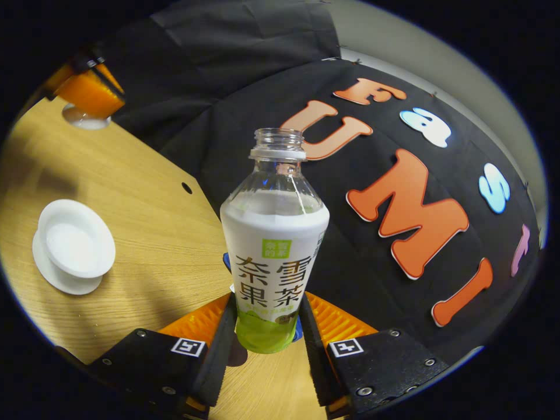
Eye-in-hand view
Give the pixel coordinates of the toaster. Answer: no toaster in this image
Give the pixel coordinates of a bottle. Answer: 275,244
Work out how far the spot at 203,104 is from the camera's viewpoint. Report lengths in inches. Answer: ~27.2 inches
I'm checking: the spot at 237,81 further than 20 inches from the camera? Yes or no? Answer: yes
